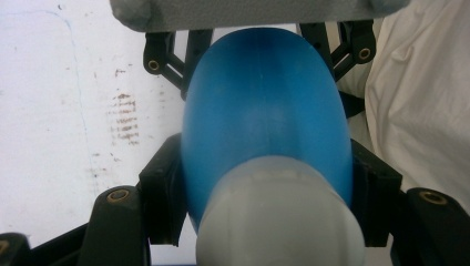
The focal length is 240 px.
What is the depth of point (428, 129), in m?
0.35
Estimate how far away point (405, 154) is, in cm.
39.3
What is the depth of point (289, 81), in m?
0.07
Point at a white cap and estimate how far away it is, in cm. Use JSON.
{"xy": [279, 221], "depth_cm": 5.4}
